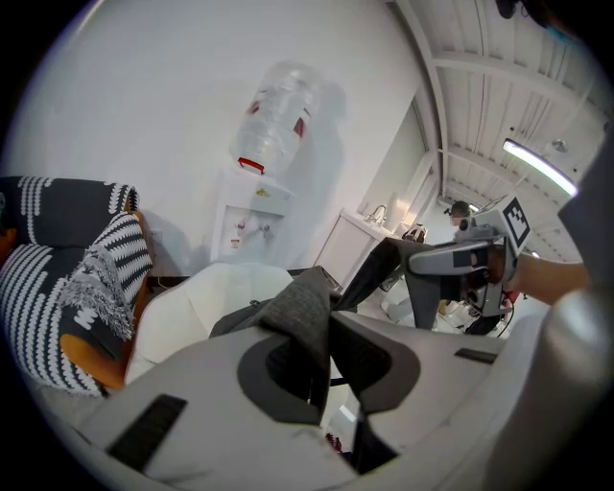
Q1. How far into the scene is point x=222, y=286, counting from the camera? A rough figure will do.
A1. approx. 46 cm

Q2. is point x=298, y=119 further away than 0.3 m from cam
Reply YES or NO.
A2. YES

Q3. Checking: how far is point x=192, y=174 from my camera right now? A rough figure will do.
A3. approx. 53 cm

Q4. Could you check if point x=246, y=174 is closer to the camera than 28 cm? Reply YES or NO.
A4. NO

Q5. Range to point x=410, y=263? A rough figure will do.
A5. approx. 16 cm

